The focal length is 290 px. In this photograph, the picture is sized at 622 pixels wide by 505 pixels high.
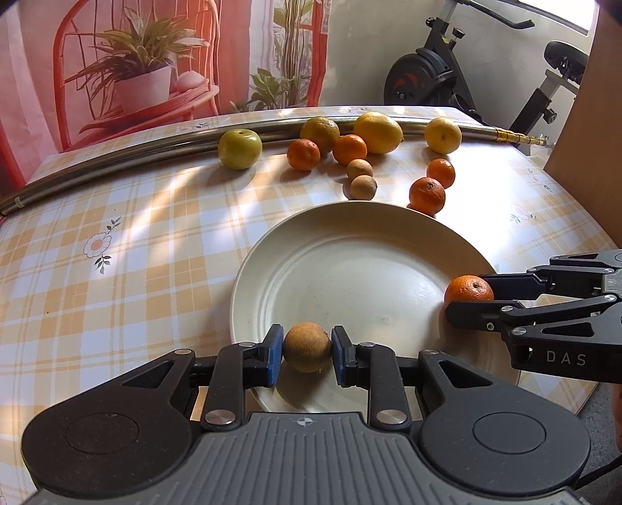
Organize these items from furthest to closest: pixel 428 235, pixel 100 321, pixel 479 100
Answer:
pixel 479 100, pixel 428 235, pixel 100 321

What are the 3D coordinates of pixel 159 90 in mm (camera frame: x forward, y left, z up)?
(498, 319, 379)

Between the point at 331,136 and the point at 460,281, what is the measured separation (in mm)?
212

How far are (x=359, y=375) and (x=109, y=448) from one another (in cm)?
8.4

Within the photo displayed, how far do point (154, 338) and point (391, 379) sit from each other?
0.510ft

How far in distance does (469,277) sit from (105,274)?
0.915ft

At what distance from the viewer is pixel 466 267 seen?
0.21 meters

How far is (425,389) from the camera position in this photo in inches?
3.13

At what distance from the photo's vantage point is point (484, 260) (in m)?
0.20

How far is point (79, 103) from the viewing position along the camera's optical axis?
1.206 ft

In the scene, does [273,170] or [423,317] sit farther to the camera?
[273,170]

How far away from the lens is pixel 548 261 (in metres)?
0.24

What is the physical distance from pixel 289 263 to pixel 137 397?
153mm

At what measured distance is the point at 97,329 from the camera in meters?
0.17

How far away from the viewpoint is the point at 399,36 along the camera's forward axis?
3.722ft

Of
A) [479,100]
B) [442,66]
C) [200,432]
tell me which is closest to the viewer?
[200,432]

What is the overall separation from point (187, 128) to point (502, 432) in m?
0.46

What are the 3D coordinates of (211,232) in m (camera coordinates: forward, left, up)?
(0.235, 0.079, 0.025)

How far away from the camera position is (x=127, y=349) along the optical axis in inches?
6.34

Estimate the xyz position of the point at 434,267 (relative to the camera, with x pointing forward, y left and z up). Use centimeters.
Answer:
(21.9, -10.4, -0.4)

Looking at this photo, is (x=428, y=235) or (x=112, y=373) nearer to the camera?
(x=112, y=373)

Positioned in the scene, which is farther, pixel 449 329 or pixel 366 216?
pixel 366 216

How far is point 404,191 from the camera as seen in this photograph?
0.30 m
